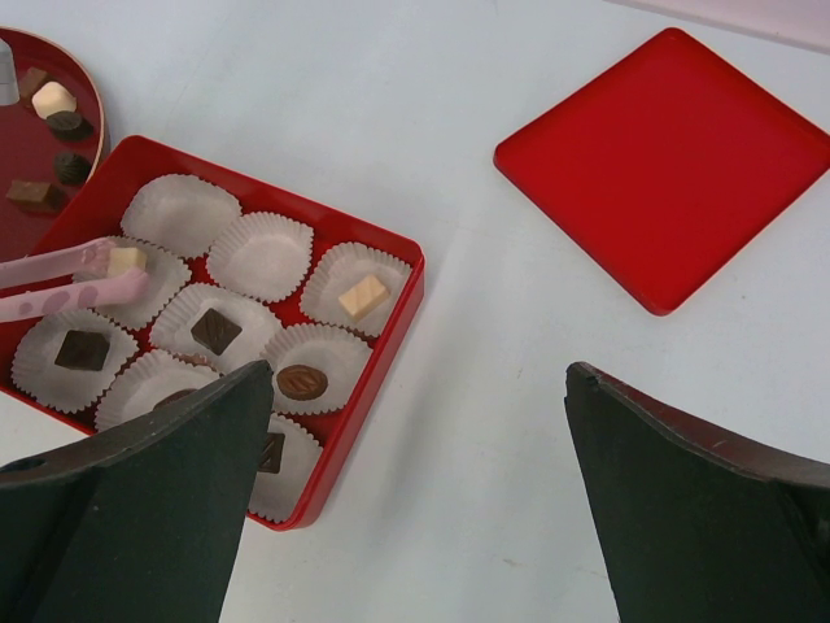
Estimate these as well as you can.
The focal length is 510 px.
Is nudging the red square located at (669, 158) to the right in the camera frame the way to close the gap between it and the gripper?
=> No.
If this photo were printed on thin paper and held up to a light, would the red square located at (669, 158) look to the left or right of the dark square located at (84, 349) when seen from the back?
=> Left.
